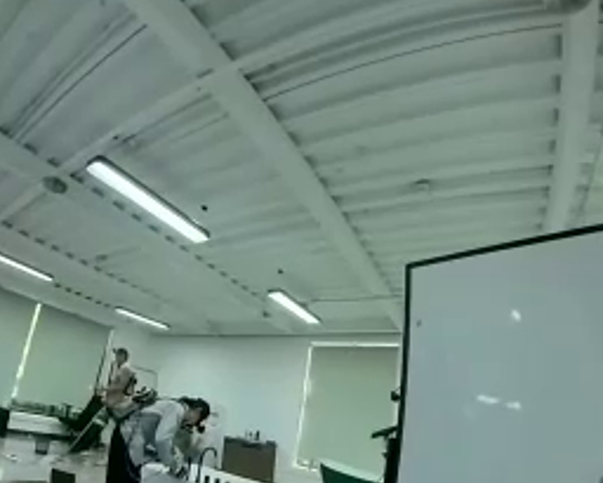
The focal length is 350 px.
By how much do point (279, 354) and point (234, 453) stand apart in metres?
1.53

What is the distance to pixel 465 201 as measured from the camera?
268.9cm

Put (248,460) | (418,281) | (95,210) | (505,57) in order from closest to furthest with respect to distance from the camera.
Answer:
1. (418,281)
2. (505,57)
3. (95,210)
4. (248,460)

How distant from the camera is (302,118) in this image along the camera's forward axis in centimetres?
219.0

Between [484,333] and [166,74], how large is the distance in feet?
6.91

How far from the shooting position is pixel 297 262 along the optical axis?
3.87 metres

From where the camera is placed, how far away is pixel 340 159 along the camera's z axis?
97.26 inches

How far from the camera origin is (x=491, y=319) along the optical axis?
96.3cm

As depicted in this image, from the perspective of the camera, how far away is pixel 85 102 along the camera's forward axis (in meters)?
2.15

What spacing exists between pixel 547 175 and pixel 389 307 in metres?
2.38

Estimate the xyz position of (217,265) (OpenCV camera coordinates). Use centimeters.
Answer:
(-98.7, 26.6, 413.4)

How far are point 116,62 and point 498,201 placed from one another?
2747 mm

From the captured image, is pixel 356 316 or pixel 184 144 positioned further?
pixel 356 316

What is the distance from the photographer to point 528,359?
2.818 feet

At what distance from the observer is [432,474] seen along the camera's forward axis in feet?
2.74

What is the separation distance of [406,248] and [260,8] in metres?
2.42

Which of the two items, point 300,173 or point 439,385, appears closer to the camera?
point 439,385

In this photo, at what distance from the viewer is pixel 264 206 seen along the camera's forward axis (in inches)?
120.43

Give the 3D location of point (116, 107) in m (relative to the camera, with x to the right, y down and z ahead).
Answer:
(-1.212, -0.961, 2.211)

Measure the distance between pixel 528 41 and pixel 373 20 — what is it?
2.468ft

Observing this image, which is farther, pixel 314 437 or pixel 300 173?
pixel 314 437

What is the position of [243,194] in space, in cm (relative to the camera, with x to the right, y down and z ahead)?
(-47.0, -39.8, 294.9)

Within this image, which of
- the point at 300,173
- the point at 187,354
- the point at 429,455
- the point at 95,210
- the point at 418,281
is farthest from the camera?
the point at 187,354
